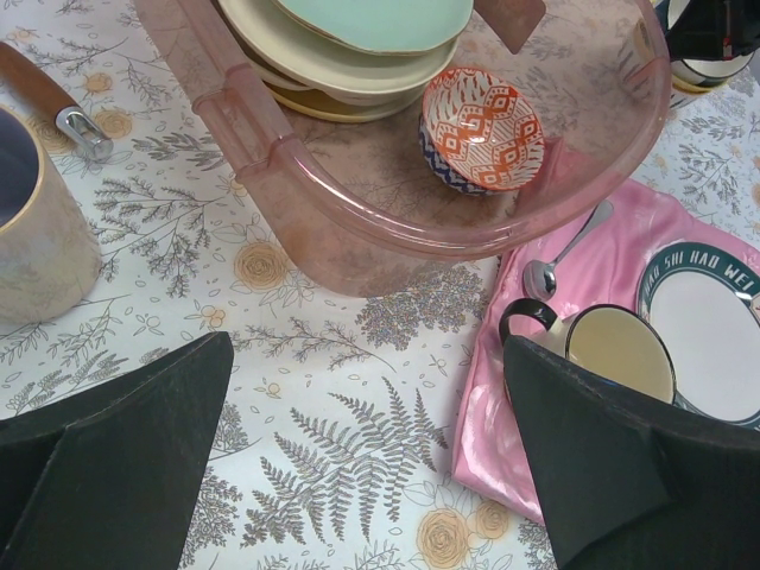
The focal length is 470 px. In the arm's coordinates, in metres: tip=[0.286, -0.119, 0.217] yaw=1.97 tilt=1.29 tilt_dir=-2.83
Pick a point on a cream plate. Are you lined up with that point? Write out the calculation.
Cream plate: at (302, 54)
Going straight down, the gripper lands at: (283, 420)
Error right in the image ≈ -0.017 m (measured in the arm's xy plane; from this camera angle, the point appears right of the landing spot)
Error up in the image ≈ 0.258 m
Image right, in the arm's axes = (cos(yaw), sin(yaw)) = (cos(1.97), sin(1.97)) = (-0.389, 0.921)
Image up, in the arm's axes = (-sin(yaw), cos(yaw)) = (-0.921, -0.389)
Move = error right * image right + error up * image up = -0.017 * (-0.389, 0.921) + 0.258 * (-0.921, -0.389) = (-0.231, -0.116) m
Target = tip + move = (0.286, -0.119) + (-0.231, -0.116) = (0.055, -0.235) m
Length of the move = sqrt((-0.231)^2 + (-0.116)^2) = 0.258 m
Lined up (within 0.02 m)? 0.258 >= 0.02, so no
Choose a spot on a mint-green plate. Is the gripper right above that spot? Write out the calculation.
Mint-green plate: at (373, 26)
Going straight down, the gripper lands at: (283, 420)
Error right in the image ≈ 0.033 m
Error up in the image ≈ 0.288 m
Image right, in the arm's axes = (cos(yaw), sin(yaw)) = (cos(1.97), sin(1.97)) = (-0.389, 0.921)
Image up, in the arm's axes = (-sin(yaw), cos(yaw)) = (-0.921, -0.389)
Move = error right * image right + error up * image up = 0.033 * (-0.389, 0.921) + 0.288 * (-0.921, -0.389) = (-0.278, -0.082) m
Target = tip + move = (0.286, -0.119) + (-0.278, -0.082) = (0.008, -0.201) m
Length of the move = sqrt((-0.278)^2 + (-0.082)^2) = 0.290 m
Lined up (within 0.02 m)? 0.290 >= 0.02, so no
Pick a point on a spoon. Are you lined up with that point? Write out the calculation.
Spoon: at (539, 279)
Going straight down, the gripper lands at: (283, 420)
Error right in the image ≈ 0.206 m
Error up in the image ≈ 0.123 m
Image right, in the arm's axes = (cos(yaw), sin(yaw)) = (cos(1.97), sin(1.97)) = (-0.389, 0.921)
Image up, in the arm's axes = (-sin(yaw), cos(yaw)) = (-0.921, -0.389)
Move = error right * image right + error up * image up = 0.206 * (-0.389, 0.921) + 0.123 * (-0.921, -0.389) = (-0.193, 0.142) m
Target = tip + move = (0.286, -0.119) + (-0.193, 0.142) = (0.093, 0.023) m
Length of the move = sqrt((-0.193)^2 + 0.142^2) = 0.240 m
Lined up (within 0.02 m)? 0.240 >= 0.02, so no
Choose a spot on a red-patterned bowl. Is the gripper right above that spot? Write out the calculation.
Red-patterned bowl: at (483, 127)
Going straight down, the gripper lands at: (283, 420)
Error right in the image ≈ 0.159 m
Error up in the image ≈ 0.267 m
Image right, in the arm's axes = (cos(yaw), sin(yaw)) = (cos(1.97), sin(1.97)) = (-0.389, 0.921)
Image up, in the arm's axes = (-sin(yaw), cos(yaw)) = (-0.921, -0.389)
Move = error right * image right + error up * image up = 0.159 * (-0.389, 0.921) + 0.267 * (-0.921, -0.389) = (-0.308, 0.043) m
Target = tip + move = (0.286, -0.119) + (-0.308, 0.043) = (-0.022, -0.076) m
Length of the move = sqrt((-0.308)^2 + 0.043^2) = 0.311 m
Lined up (within 0.02 m)? 0.311 >= 0.02, so no
